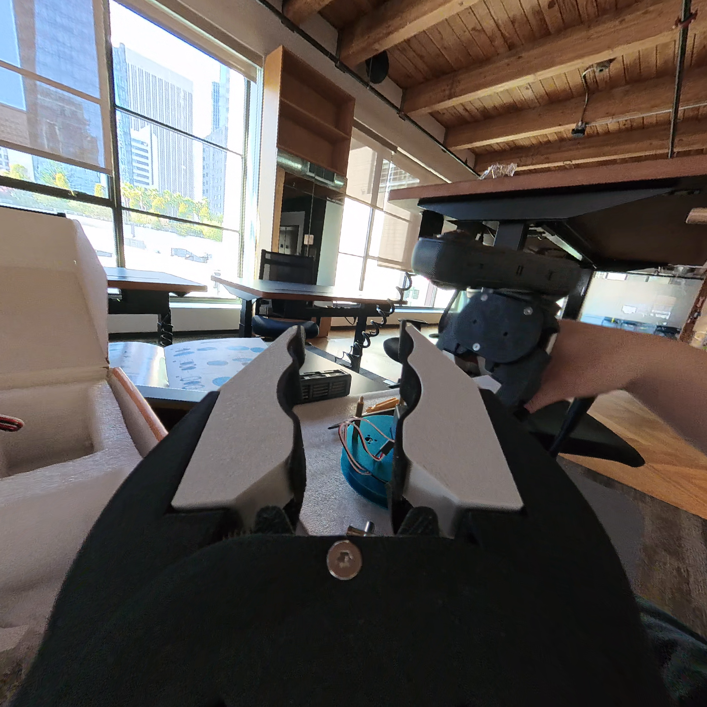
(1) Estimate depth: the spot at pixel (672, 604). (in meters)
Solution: Approximately 0.994 m.
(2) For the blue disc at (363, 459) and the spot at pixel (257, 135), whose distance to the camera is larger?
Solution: The spot at pixel (257, 135).
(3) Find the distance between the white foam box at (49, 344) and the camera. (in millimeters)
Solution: Approximately 273 mm.
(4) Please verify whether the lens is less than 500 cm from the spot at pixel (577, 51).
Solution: Yes.
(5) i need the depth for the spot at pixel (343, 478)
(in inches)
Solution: Approximately 11.9 in.
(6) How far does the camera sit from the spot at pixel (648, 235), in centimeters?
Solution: Approximately 86.5 cm.
